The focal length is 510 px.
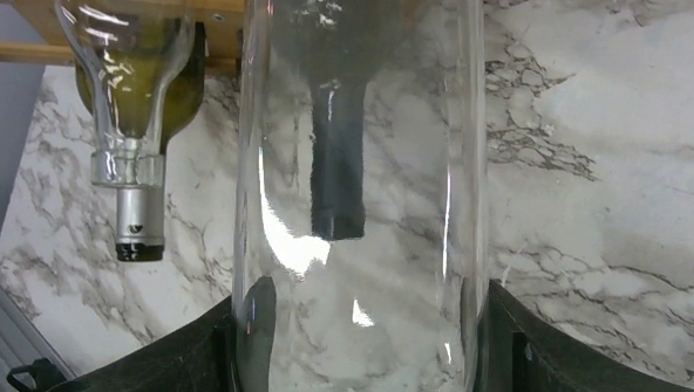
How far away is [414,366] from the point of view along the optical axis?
0.369ft

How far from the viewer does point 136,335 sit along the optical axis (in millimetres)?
469

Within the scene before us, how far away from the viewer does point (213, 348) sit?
97 mm

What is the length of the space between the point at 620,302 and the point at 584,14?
0.15 metres

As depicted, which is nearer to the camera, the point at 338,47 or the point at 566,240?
the point at 338,47

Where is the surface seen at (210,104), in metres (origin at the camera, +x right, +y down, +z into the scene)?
(-0.109, -0.073, 0.427)

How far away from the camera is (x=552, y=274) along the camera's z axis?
266 mm

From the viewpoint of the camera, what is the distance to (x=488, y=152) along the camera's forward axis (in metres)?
0.29

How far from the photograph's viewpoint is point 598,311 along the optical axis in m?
0.25

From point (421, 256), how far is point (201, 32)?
0.888 feet

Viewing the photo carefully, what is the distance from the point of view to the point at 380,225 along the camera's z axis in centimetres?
11.7

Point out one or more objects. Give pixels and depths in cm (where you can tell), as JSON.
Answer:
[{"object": "capped clear bottle", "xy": [134, 71]}, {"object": "wine bottle", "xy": [358, 235], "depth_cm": 11.7}]

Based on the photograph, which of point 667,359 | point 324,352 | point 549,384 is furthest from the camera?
point 667,359

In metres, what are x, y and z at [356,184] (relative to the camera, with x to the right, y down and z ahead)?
(0.003, -0.003, 0.119)

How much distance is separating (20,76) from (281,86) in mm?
593

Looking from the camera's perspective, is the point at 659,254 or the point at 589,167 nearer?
the point at 659,254

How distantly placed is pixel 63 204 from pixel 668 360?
0.55 meters

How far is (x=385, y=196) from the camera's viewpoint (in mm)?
119
